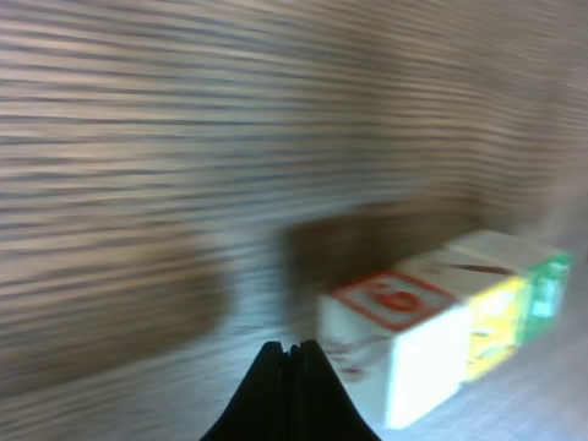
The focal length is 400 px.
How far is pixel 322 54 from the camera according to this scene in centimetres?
10.0

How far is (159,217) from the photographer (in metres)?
0.087

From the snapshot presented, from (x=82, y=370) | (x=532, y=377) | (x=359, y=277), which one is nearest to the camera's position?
(x=82, y=370)

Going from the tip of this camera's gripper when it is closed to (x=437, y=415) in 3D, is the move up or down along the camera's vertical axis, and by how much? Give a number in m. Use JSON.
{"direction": "down", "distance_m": 0.055}

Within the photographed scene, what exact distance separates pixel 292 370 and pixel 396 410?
3.8 cm

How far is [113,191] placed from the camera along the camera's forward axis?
8.0cm

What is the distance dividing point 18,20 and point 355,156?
82mm

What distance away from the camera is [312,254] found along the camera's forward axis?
11.4 centimetres

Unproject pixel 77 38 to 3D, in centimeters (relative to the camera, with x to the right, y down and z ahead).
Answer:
(-3.9, -3.3, 7.1)

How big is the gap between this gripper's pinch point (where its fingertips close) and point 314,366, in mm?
19

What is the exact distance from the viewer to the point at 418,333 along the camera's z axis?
100mm

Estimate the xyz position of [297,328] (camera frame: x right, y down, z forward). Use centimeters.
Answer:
(0.1, 3.2, 11.8)

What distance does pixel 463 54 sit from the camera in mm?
130

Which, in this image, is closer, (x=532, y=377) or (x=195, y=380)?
(x=195, y=380)

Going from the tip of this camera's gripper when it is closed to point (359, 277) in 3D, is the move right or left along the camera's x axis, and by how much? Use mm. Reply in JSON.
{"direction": "right", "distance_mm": 22}

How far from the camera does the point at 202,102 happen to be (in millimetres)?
86

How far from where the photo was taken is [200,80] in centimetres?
8.5

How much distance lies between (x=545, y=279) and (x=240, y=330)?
0.104m

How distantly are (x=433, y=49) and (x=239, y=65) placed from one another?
6.7cm

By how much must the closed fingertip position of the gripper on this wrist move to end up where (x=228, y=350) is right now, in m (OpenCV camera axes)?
(-0.017, 0.001, 0.011)

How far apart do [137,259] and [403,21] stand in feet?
0.314

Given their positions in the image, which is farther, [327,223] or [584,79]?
[584,79]

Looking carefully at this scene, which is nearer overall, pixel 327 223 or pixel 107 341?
pixel 107 341

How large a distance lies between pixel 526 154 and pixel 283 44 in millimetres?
127

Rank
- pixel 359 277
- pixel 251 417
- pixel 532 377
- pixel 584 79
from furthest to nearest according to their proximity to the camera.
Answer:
pixel 532 377
pixel 584 79
pixel 359 277
pixel 251 417

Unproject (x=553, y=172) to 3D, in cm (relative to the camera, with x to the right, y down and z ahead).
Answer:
(12.3, -2.3, 18.6)

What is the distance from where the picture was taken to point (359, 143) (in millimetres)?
114
